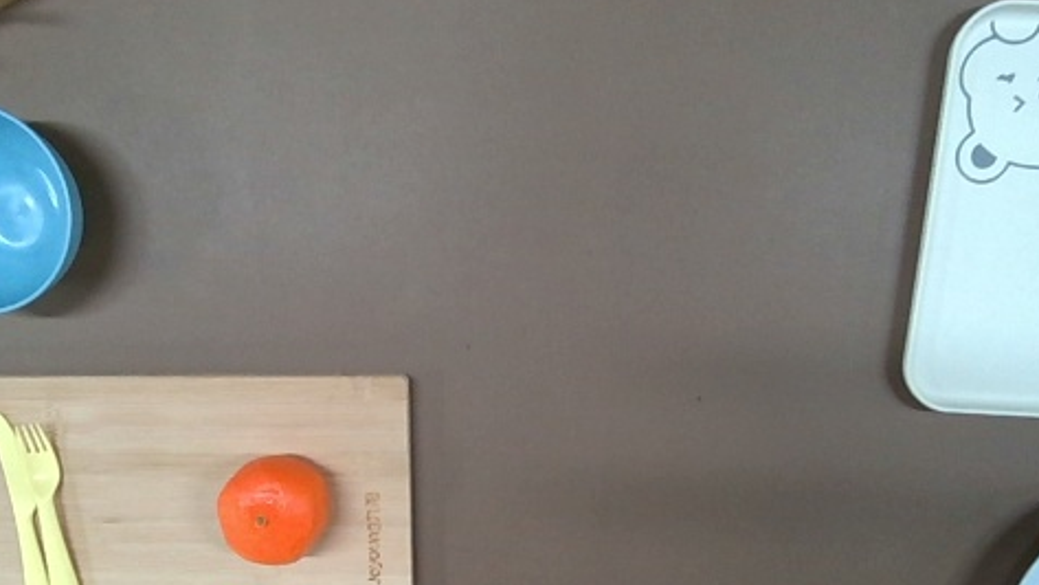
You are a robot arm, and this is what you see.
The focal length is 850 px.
### width of the orange at (275,500) more than 0.2 meters? (Y/N)
N.

### which direction does the orange at (275,500) have to move sideways to be centered in the pic?
Right.

